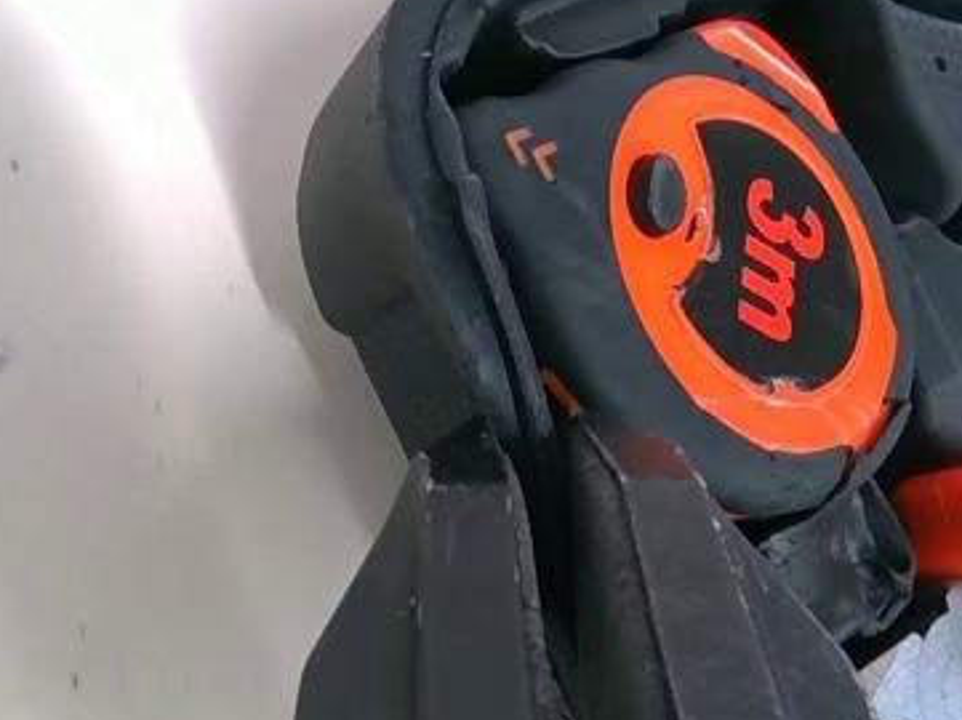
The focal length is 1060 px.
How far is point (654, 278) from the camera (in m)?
0.11
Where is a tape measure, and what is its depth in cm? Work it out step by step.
Pixel: (696, 236)
Edge pixels: (634, 59), (789, 511)
Apparent span = sqrt((789 - 634)**2 + (511 - 59)**2) = 478 px
Physical span ~ 5.2 cm
Depth = focal length * physical span / apparent span = 1060 * 5.2 / 478 = 11.5 cm
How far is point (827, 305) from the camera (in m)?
0.12
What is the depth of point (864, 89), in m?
0.14
